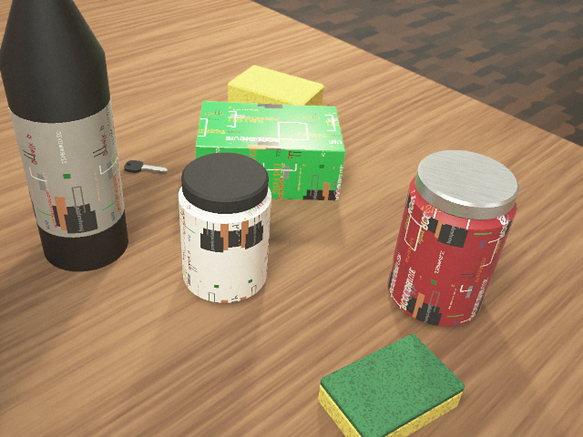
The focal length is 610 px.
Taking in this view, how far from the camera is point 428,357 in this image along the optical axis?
1.515ft

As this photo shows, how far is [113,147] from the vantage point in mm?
506

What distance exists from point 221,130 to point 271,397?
0.958ft

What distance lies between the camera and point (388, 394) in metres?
0.43

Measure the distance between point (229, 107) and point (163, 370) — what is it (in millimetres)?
316

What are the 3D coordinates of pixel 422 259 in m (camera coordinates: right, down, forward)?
(0.103, 0.033, 0.484)

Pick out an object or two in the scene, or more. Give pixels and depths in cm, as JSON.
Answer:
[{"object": "jar", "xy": [452, 236], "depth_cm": 45.8}, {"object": "box", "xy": [280, 144], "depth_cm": 62.0}, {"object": "key", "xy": [140, 167], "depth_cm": 67.5}, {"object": "sponge", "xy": [390, 391], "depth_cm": 43.5}]

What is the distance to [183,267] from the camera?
525mm

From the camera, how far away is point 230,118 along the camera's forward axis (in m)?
0.65

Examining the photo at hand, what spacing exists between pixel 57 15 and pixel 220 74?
465 mm

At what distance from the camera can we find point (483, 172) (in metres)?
0.48

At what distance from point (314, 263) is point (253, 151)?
13.0cm

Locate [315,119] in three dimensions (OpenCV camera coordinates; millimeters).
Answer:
(26, -107, 665)

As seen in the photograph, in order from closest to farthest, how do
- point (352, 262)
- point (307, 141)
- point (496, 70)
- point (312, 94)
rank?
point (352, 262), point (307, 141), point (312, 94), point (496, 70)

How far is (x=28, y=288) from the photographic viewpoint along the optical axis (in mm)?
525

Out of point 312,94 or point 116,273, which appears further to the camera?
point 312,94

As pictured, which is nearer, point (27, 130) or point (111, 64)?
point (27, 130)

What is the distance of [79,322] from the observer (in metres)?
0.50
